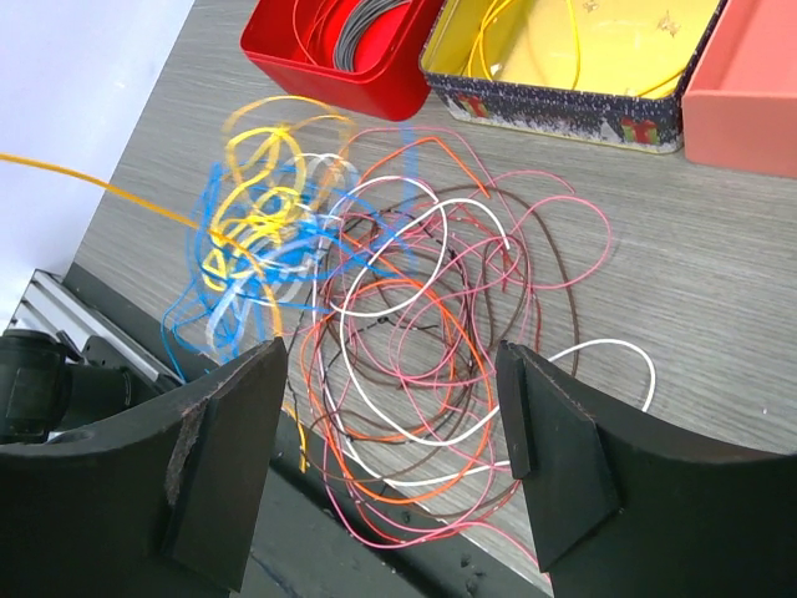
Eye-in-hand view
How far laterally do the gripper fingers have to travel to be aligned with the red tray at [389, 87]? left: 0.7 centimeters
Along the line the hand is pointing, how far ahead of the fingertips does the red tray at [389, 87] lie? approx. 26.9 centimeters
